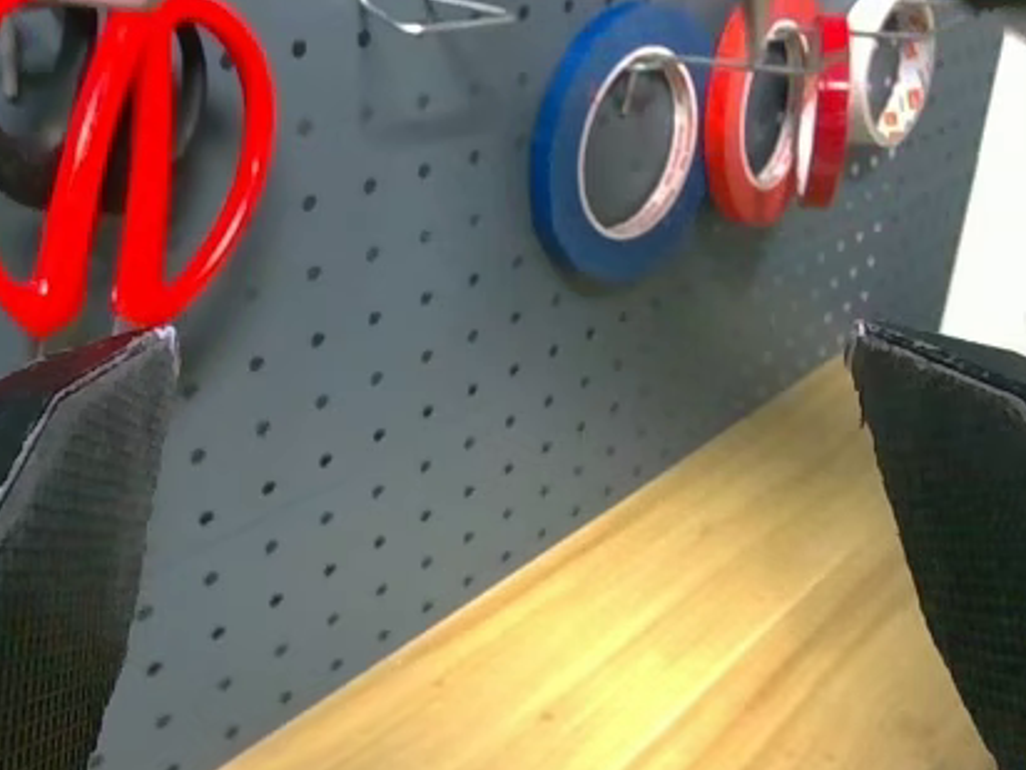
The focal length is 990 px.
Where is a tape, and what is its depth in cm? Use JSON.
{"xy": [628, 36], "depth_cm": 37.9}
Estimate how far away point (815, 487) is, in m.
0.512
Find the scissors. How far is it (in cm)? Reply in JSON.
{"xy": [130, 66], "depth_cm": 21.5}
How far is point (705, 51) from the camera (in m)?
0.417
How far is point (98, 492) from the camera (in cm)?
8.2
